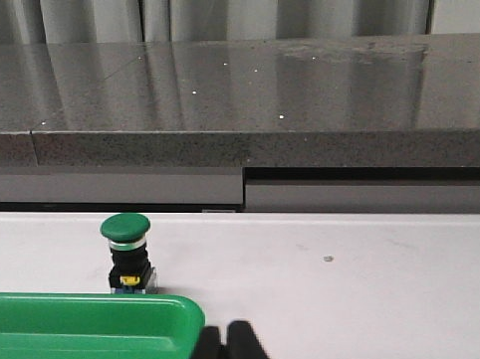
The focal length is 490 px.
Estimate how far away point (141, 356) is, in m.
0.361
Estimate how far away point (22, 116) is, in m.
0.574
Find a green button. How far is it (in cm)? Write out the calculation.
Location: (122, 228)
Endpoints: (101, 227), (149, 227)
Apparent size = 149 − 101 = 48 px
Physical size ≈ 3.7 cm
Depth = focal length × physical size / apparent size = 490 × 3.7 / 48 = 37.8 cm
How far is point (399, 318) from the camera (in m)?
0.388
